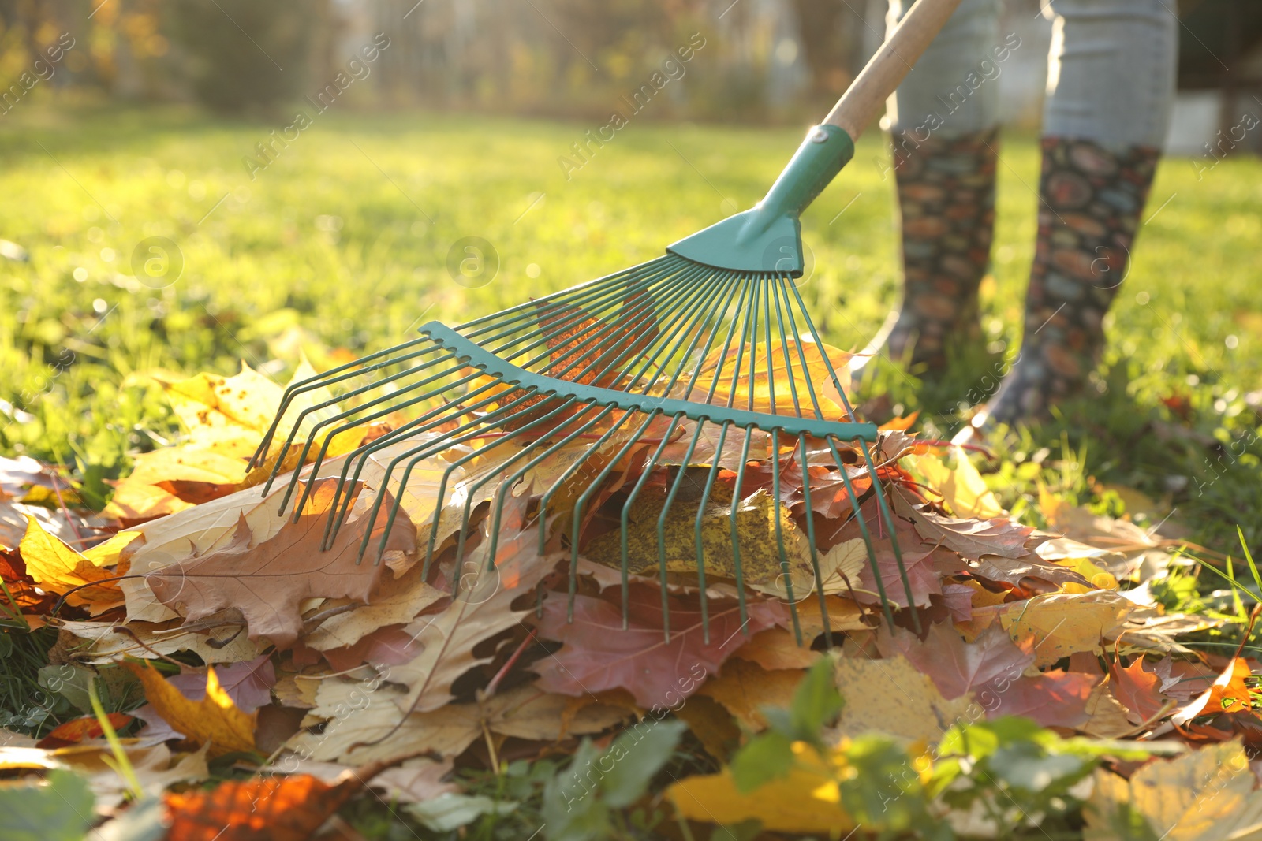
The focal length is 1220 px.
Pick the farther one: the patterned rubber boot at x=1074, y=271 or the fallen leaf on grass at x=438, y=727. Reply in plain English. The patterned rubber boot is farther.
distance from the fallen leaf on grass at x=438, y=727 to the patterned rubber boot at x=1074, y=271? Roughly is fine. Reply in plain English. About 884 millimeters.
Need to know how long the fallen leaf on grass at x=438, y=727 is before moving on. Roughly is fine. Reply in plain English. Maybe 203 millimeters.
Distance, the rake tine at x=875, y=487 to the red leaf at x=643, y=645? Roughly is fine. Reply in plain English. ~178 millimeters
